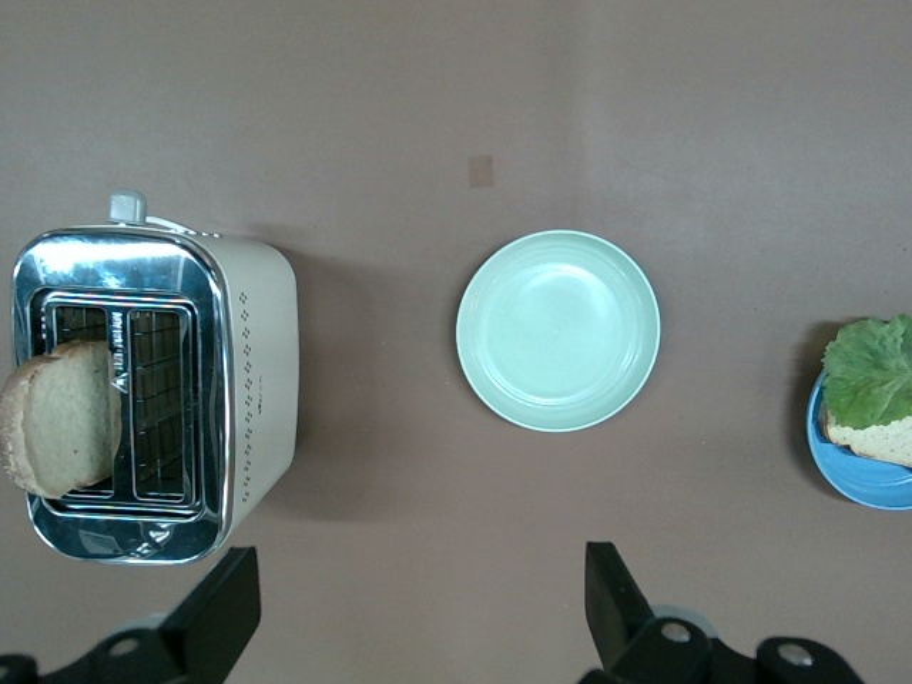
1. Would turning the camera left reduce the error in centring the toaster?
yes
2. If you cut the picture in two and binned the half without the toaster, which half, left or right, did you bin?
right
